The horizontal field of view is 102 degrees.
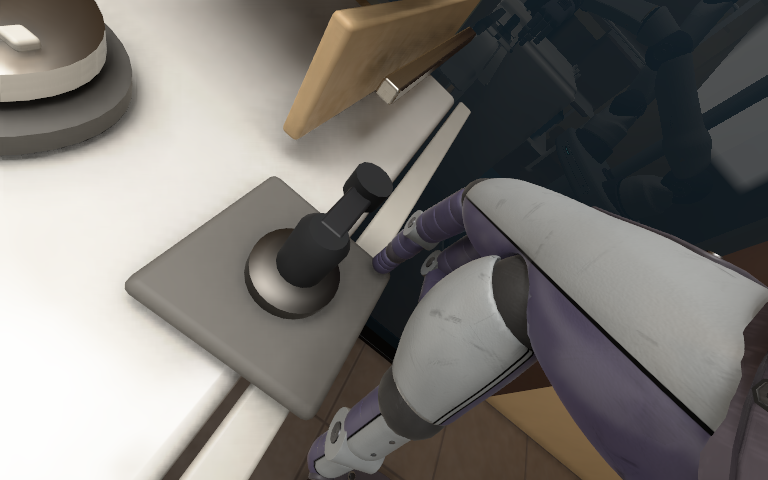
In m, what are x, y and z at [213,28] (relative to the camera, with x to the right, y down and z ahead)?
(-0.147, -0.182, 0.270)

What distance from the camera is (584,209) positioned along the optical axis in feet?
0.27

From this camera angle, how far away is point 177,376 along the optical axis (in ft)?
0.47

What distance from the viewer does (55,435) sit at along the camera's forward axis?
11.6 centimetres

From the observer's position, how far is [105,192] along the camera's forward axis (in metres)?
0.16

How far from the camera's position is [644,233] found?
6.6 cm

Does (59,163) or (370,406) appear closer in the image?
(370,406)

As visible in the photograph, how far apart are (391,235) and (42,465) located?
8.52 inches

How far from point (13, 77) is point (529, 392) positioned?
1.48 m

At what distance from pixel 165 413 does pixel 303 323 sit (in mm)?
69

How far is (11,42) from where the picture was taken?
13.0 centimetres

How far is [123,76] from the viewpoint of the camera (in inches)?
7.20

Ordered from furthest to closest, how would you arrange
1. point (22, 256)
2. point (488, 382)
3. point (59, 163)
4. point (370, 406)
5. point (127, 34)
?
point (127, 34), point (59, 163), point (22, 256), point (370, 406), point (488, 382)

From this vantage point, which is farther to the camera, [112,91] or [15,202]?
[112,91]

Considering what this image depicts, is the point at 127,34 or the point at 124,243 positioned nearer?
the point at 124,243

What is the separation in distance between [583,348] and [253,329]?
0.475 ft

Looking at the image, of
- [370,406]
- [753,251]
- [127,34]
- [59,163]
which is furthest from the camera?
[753,251]

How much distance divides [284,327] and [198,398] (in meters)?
0.05

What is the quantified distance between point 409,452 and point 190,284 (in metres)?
1.20

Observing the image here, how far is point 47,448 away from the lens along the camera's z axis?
113 mm

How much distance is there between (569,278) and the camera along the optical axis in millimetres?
63

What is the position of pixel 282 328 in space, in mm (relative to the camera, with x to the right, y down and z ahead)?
(-53, 46, 165)

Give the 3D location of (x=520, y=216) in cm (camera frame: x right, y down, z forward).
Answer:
(3.9, -0.7, 8.8)
